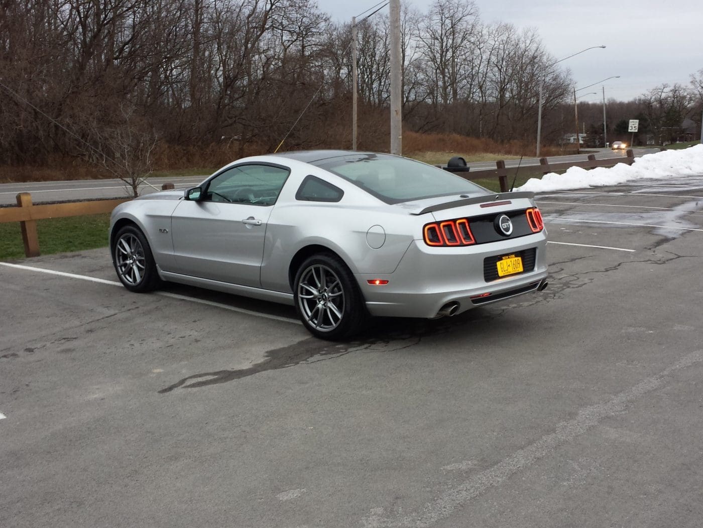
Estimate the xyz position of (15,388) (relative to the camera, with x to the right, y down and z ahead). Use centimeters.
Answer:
(-237, 88, 526)

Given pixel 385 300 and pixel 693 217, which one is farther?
pixel 693 217

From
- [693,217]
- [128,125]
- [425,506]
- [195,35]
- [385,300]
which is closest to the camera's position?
[425,506]

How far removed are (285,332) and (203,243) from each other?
1.43 m

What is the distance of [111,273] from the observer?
9578 millimetres

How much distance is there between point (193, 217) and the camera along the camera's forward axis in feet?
24.3

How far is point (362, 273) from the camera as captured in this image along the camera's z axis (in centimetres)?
589

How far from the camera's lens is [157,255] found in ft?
26.0

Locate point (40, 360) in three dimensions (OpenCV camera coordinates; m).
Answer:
(-2.47, 0.77, 5.93)

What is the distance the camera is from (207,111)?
38938 mm

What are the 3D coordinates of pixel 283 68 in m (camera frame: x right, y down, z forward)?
(-3.63, -10.51, 40.06)

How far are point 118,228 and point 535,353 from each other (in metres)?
5.03

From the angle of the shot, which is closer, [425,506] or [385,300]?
[425,506]

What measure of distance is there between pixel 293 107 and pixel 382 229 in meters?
35.1

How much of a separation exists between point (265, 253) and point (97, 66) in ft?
101

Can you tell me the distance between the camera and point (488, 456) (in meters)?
3.90

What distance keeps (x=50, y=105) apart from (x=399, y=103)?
19.0 meters

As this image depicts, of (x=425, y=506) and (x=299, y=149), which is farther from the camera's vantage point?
(x=299, y=149)

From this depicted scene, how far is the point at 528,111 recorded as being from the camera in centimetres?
7900

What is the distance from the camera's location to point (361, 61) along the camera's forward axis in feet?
217

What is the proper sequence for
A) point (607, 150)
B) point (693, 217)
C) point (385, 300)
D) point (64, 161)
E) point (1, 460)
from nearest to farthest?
point (1, 460)
point (385, 300)
point (693, 217)
point (64, 161)
point (607, 150)

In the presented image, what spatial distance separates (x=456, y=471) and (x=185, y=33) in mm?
38412

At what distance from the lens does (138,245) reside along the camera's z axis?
8211mm
